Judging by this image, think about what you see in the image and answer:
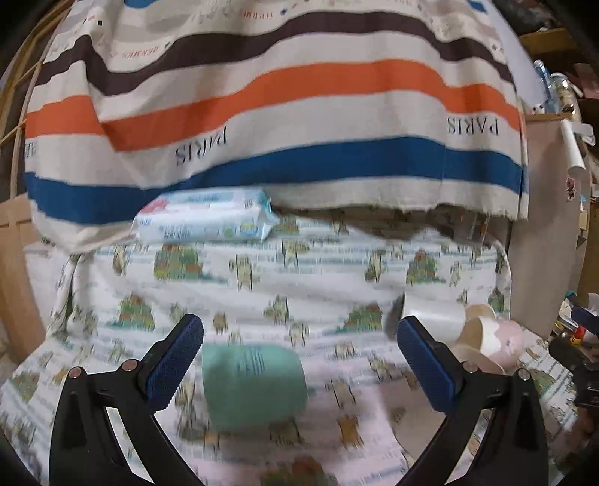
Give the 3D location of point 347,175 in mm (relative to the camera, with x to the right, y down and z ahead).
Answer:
(78, -117, 348)

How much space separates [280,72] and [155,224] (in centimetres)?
29.9

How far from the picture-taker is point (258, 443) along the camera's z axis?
0.160 metres

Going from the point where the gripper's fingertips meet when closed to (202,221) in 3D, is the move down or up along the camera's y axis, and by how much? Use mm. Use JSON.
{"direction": "up", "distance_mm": 72}

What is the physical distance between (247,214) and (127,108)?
0.910ft

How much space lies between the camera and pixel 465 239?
38.5 cm

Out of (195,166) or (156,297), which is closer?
(156,297)

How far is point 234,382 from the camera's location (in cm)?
15.8

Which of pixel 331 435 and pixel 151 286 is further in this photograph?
pixel 151 286

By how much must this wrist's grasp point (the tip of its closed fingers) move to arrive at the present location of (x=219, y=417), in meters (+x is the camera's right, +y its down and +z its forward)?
(-0.064, 0.102, 0.013)

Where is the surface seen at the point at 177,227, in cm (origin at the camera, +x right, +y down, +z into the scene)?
(-16.3, -3.0, 27.9)

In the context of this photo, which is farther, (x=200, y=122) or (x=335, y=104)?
(x=200, y=122)

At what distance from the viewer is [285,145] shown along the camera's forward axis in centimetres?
33.4

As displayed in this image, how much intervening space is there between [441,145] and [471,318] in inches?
10.98

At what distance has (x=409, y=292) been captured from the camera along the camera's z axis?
365mm

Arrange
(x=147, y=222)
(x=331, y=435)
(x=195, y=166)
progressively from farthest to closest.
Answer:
(x=195, y=166) > (x=147, y=222) > (x=331, y=435)

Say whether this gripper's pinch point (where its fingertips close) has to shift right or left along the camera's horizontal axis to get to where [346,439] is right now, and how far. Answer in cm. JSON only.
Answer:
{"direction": "right", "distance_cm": 4.8}

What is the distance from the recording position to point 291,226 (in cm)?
40.6

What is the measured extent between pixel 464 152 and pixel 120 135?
0.614 meters

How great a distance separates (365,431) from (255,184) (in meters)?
0.384

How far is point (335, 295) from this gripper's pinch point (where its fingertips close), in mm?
225

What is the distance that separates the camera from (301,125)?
1.048 feet

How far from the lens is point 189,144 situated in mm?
342

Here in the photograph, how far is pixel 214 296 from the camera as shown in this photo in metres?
0.313

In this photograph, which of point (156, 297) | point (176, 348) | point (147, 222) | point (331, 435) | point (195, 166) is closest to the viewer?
point (176, 348)

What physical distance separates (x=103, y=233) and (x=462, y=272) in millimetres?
665

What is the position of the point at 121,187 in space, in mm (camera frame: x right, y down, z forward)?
(-292, -103, 287)
